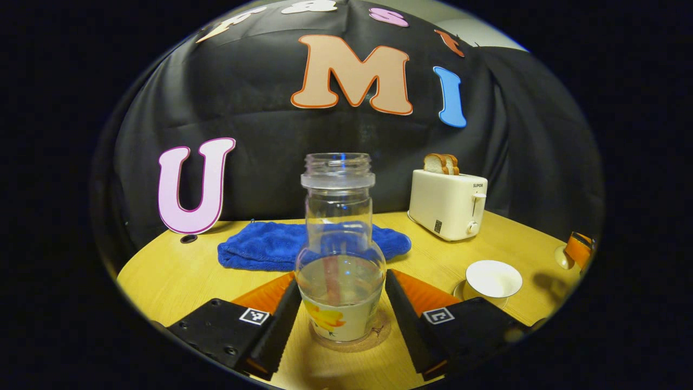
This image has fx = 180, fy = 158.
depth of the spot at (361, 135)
about 46.9 cm
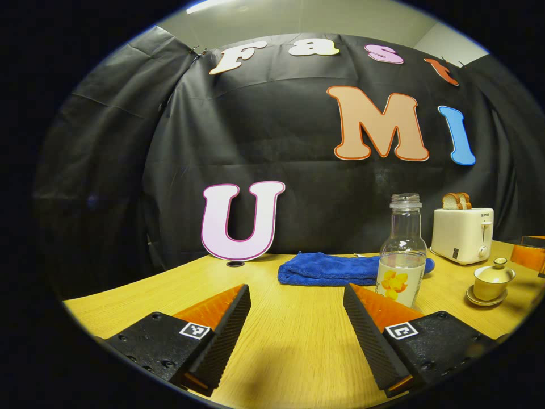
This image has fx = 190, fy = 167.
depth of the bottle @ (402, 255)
about 17.2 cm
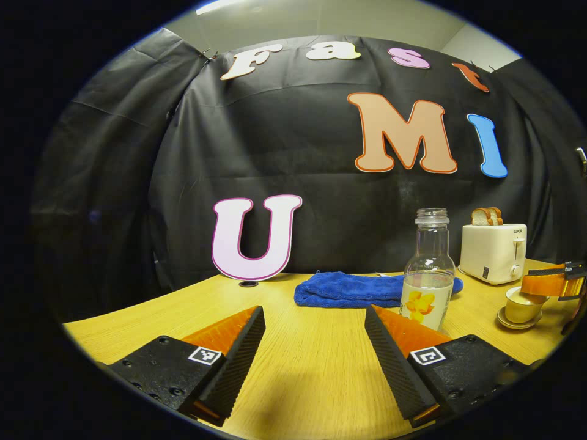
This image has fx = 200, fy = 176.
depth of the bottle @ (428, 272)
about 17.6 cm
